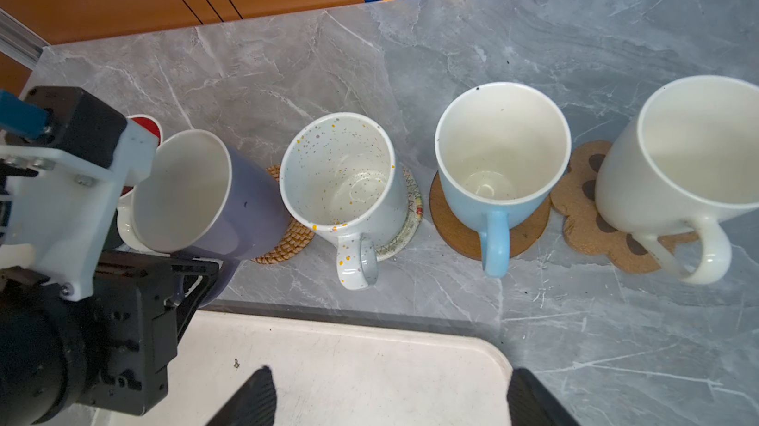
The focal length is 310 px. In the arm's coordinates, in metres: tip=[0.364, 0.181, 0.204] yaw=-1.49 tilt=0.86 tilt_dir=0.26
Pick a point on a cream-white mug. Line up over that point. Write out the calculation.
Cream-white mug: at (703, 155)
Spot straight below the gripper: (438, 352)
Error right in the picture ≈ 0.202 m
Error up in the picture ≈ 0.124 m
Picture right, in the arm's axes = (cos(yaw), sin(yaw)) = (cos(-1.49), sin(-1.49)) = (0.081, -0.997)
Picture up, in the arm's axes = (-sin(yaw), cos(yaw)) = (0.997, 0.081)
Move = error right × picture right + error up × picture up = 0.202 × (0.081, -0.997) + 0.124 × (0.997, 0.081) = (0.140, -0.191) m
Target = tip + move = (0.364, 0.181) + (0.140, -0.191) = (0.504, -0.010) m
Distance to move = √(0.140² + (-0.191)²) = 0.237 m
Lined up before the move (within 0.02 m)? 0.237 ≥ 0.02, so no
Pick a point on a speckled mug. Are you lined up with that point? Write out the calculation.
Speckled mug: at (342, 179)
Spot straight below the gripper: (438, 352)
Error right in the picture ≈ -0.086 m
Error up in the picture ≈ 0.152 m
Picture right, in the arm's axes = (cos(yaw), sin(yaw)) = (cos(-1.49), sin(-1.49)) = (0.081, -0.997)
Picture up, in the arm's axes = (-sin(yaw), cos(yaw)) = (0.997, 0.081)
Move = error right × picture right + error up × picture up = -0.086 × (0.081, -0.997) + 0.152 × (0.997, 0.081) = (0.145, 0.098) m
Target = tip + move = (0.364, 0.181) + (0.145, 0.098) = (0.509, 0.279) m
Distance to move = √(0.145² + 0.098²) = 0.175 m
Lined up (within 0.02 m)? 0.175 ≥ 0.02, so no
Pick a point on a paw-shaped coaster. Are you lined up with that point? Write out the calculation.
Paw-shaped coaster: at (583, 207)
Spot straight below the gripper: (438, 352)
Error right in the picture ≈ 0.138 m
Error up in the picture ≈ 0.112 m
Picture right, in the arm's axes = (cos(yaw), sin(yaw)) = (cos(-1.49), sin(-1.49)) = (0.081, -0.997)
Picture up, in the arm's axes = (-sin(yaw), cos(yaw)) = (0.997, 0.081)
Move = error right × picture right + error up × picture up = 0.138 × (0.081, -0.997) + 0.112 × (0.997, 0.081) = (0.123, -0.129) m
Target = tip + move = (0.364, 0.181) + (0.123, -0.129) = (0.487, 0.052) m
Distance to move = √(0.123² + (-0.129)²) = 0.178 m
Lined up (within 0.02 m)? 0.178 ≥ 0.02, so no
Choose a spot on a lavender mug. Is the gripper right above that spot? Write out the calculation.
Lavender mug: at (231, 207)
Spot straight below the gripper: (438, 352)
Error right in the picture ≈ -0.133 m
Error up in the picture ≈ 0.094 m
Picture right, in the arm's axes = (cos(yaw), sin(yaw)) = (cos(-1.49), sin(-1.49)) = (0.081, -0.997)
Picture up, in the arm's axes = (-sin(yaw), cos(yaw)) = (0.997, 0.081)
Move = error right × picture right + error up × picture up = -0.133 × (0.081, -0.997) + 0.094 × (0.997, 0.081) = (0.083, 0.140) m
Target = tip + move = (0.364, 0.181) + (0.083, 0.140) = (0.447, 0.321) m
Distance to move = √(0.083² + 0.140²) = 0.163 m
Lined up (within 0.02 m)? 0.163 ≥ 0.02, so no
